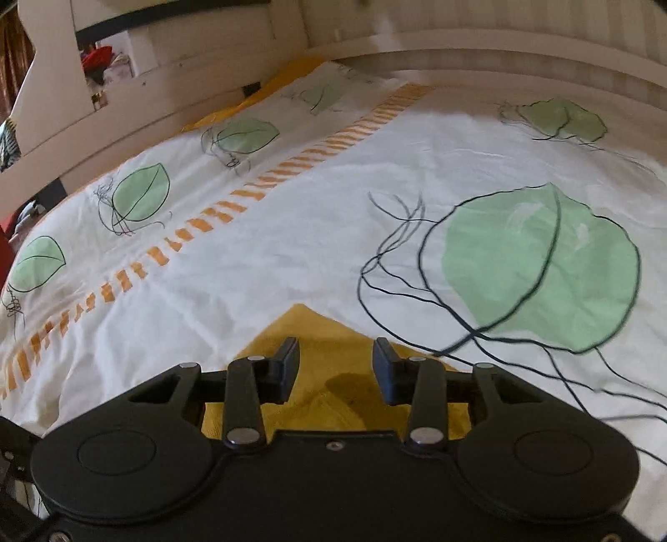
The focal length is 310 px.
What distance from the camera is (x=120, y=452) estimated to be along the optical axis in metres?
0.04

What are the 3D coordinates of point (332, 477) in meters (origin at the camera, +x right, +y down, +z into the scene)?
(-0.001, 0.036, 0.047)

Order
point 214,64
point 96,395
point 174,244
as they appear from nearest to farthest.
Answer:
point 96,395
point 174,244
point 214,64

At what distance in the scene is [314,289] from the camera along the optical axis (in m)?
0.30

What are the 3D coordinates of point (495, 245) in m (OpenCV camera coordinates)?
(0.162, -0.028, 0.289)

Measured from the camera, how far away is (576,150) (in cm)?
42.2

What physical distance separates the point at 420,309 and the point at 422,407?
0.625 ft

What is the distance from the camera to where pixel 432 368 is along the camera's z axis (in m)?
0.09

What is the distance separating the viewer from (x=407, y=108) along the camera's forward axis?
704mm

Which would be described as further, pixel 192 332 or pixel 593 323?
pixel 192 332

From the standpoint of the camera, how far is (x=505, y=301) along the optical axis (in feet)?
0.76

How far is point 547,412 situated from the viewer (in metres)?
0.06

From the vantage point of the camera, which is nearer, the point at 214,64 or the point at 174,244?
the point at 174,244

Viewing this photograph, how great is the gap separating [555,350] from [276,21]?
1368mm

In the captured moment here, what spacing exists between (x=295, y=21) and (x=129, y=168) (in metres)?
0.98

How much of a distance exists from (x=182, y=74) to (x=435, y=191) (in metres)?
0.91

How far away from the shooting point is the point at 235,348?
0.825 feet

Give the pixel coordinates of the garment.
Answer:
[309, 325]
